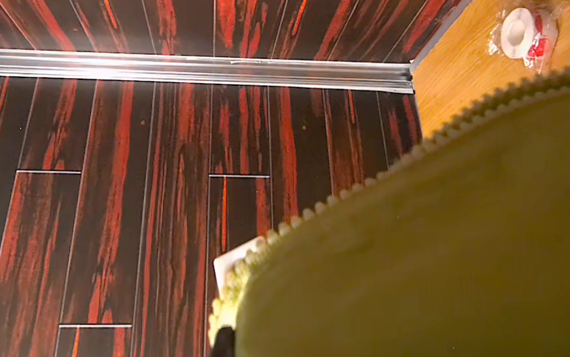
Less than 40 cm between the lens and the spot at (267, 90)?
no

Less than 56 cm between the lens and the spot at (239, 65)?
no

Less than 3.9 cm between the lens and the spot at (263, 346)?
no

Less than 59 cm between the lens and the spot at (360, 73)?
no

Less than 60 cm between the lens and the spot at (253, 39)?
no

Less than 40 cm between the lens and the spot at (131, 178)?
no

